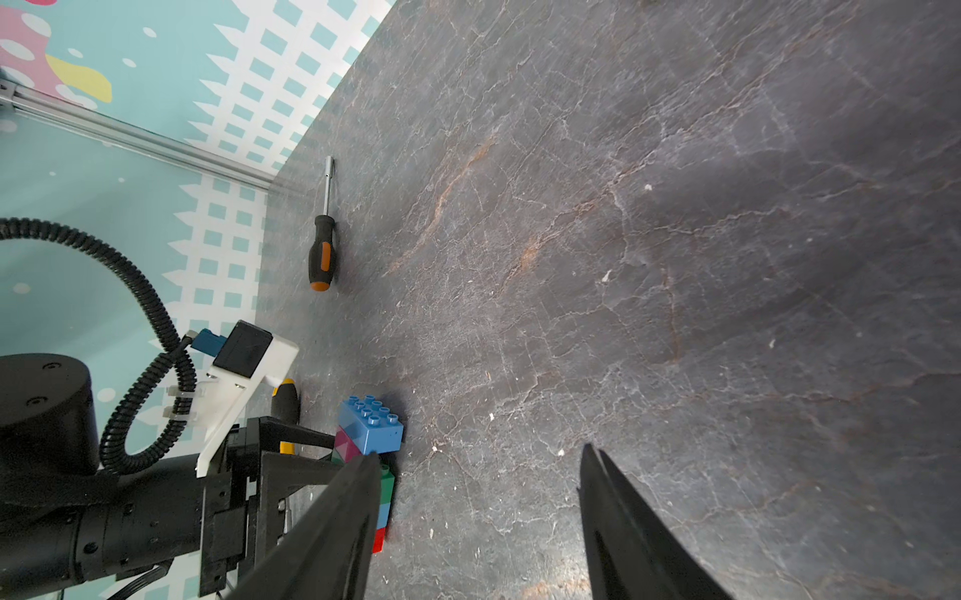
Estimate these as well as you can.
Q1. What's the biggest dimension of the short blue brick @ (368, 421)? [mm]
A1. About 62 millimeters

